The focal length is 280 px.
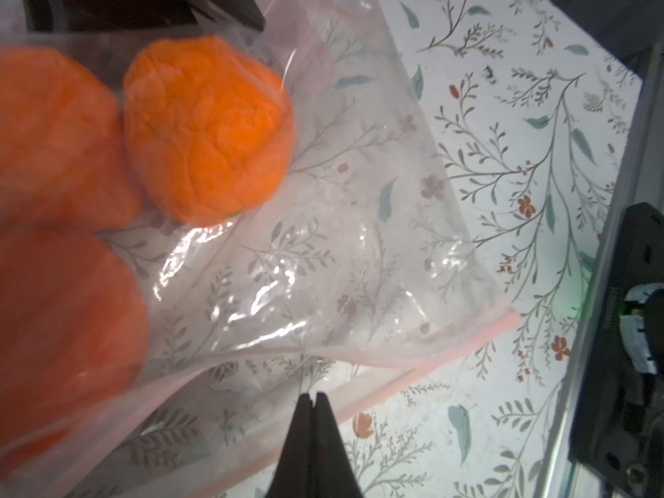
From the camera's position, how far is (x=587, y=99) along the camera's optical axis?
0.882ft

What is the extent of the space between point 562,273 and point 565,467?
0.115 metres

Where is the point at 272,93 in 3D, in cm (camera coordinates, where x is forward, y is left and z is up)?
(11.1, 2.4, 5.9)

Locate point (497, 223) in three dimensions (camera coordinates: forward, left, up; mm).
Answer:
(205, -115, 17)

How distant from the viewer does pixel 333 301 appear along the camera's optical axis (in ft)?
0.514

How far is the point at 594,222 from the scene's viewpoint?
0.770 ft

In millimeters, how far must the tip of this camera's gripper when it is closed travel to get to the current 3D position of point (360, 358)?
64

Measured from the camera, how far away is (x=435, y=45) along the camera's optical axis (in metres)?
0.227

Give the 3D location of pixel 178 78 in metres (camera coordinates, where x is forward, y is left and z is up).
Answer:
(0.096, 0.055, 0.057)

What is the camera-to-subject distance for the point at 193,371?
12.7 cm

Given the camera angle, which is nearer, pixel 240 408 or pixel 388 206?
pixel 240 408

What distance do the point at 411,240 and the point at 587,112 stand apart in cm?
22.2

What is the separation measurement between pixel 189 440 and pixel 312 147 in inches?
6.24

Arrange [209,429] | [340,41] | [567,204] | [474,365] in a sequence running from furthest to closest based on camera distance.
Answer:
[567,204] → [340,41] → [474,365] → [209,429]

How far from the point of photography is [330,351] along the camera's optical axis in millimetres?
150

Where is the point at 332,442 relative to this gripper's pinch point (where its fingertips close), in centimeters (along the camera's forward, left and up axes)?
(-2.3, -0.7, 0.4)

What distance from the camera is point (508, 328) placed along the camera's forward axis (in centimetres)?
18.8

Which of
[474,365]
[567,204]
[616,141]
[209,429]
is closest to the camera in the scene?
[209,429]

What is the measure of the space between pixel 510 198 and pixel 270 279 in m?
0.182

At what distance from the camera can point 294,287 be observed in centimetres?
15.1

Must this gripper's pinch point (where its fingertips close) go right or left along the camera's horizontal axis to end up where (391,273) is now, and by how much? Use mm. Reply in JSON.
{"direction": "right", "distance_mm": 42}

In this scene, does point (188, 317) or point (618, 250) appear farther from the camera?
point (618, 250)

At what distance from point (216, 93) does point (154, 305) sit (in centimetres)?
9.5

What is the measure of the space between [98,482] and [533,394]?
23.4 centimetres

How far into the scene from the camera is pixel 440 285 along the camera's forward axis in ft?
0.591

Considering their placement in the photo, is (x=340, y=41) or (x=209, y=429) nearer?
(x=209, y=429)

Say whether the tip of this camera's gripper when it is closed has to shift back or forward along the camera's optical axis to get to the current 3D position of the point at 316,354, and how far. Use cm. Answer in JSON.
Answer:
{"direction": "forward", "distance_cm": 5.2}
